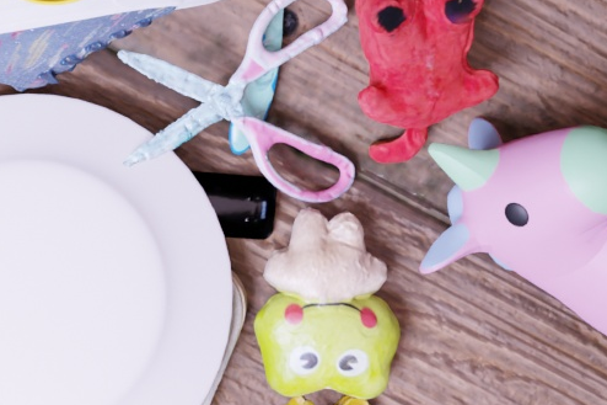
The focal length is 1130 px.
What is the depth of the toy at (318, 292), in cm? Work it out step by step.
Opposite edges: (309, 207), (309, 395)
Real size ≈ 11.7 cm
Size in pixels = 395 − 207 = 188 px
Depth = focal length × real size ÷ size in pixels = 1130 × 11.7 ÷ 188 = 70.3 cm
